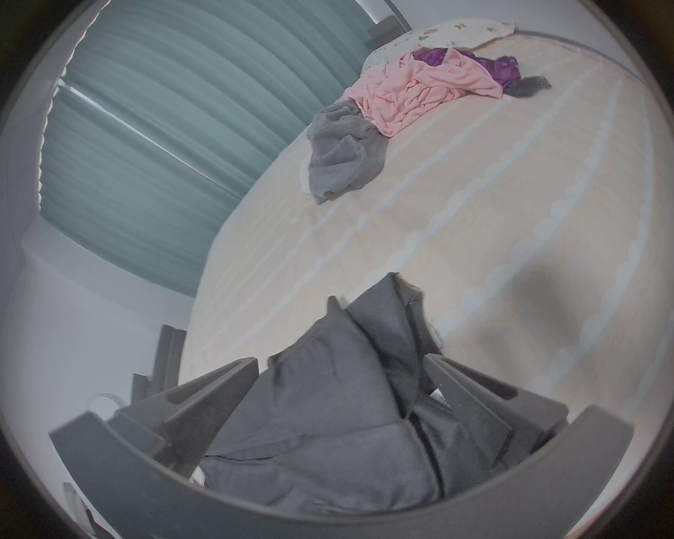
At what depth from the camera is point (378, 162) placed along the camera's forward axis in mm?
247

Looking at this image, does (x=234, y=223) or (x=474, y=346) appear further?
(x=234, y=223)

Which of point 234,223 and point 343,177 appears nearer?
point 343,177

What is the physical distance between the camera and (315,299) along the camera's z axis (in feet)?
0.75

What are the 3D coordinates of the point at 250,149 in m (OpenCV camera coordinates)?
(-0.640, -0.899, 1.126)

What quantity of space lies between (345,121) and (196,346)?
0.79 m

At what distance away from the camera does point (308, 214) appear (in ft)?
1.08

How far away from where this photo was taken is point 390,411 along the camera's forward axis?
0.297 feet

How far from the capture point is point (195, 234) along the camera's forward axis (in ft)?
4.89

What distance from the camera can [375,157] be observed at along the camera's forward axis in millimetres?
247

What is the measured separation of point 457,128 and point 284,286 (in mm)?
353

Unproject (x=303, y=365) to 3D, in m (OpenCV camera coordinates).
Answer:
(-0.036, 0.101, 0.178)

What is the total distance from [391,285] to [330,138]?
0.25 m

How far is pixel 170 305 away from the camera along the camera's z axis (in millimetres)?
1748

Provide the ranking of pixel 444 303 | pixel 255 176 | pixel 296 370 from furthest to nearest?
pixel 255 176 > pixel 296 370 > pixel 444 303

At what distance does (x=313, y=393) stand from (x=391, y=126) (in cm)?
40.5

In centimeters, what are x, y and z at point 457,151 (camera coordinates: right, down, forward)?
(14.7, -14.4, 17.2)

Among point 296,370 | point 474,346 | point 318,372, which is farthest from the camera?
point 296,370

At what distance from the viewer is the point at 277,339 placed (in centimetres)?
24.5

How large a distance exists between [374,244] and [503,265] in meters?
0.13

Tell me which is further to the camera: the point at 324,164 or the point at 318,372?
the point at 324,164

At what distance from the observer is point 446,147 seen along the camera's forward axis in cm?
18.6

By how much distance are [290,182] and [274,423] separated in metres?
0.57
